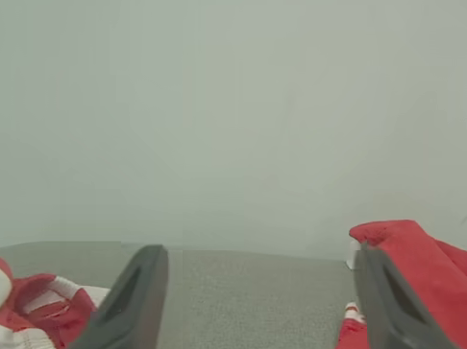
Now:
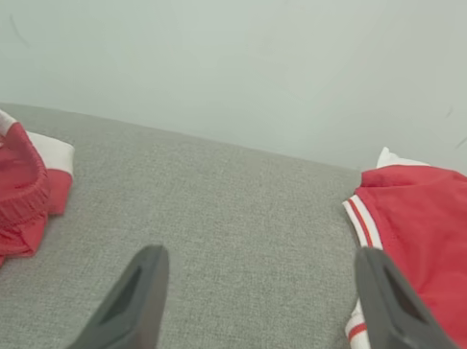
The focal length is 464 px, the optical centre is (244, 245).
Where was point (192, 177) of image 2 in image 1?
[226, 303]
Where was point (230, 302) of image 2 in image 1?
out of view
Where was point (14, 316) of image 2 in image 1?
out of view
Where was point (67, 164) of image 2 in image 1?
hidden
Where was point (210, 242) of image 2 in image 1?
out of view
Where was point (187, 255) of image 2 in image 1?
out of view
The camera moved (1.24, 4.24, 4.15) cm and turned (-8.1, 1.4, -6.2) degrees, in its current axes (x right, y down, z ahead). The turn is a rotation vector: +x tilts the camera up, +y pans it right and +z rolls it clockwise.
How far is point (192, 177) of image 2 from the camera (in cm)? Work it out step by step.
In image 1: (226, 303)
Lens distortion: small
With the camera's turn undone = (226, 303) rotated by (8.1, -1.4, 6.2) degrees = (212, 234)
Shift in y = 234 − 177 = 57 px
Pixels from centre = 234 − 245 = -11 px
Depth = (focal length × move down − pixels from centre × move ahead) / shift = (464 × 4.24 − (-11) × 4.15) / 57 = (1967.36 − (-45.65)) / 57 = 2013.01 / 57 = 35.3 cm
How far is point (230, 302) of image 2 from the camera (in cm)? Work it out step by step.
In image 1: out of view, so can't triangulate
Depth by eye ≈ 24.8 cm
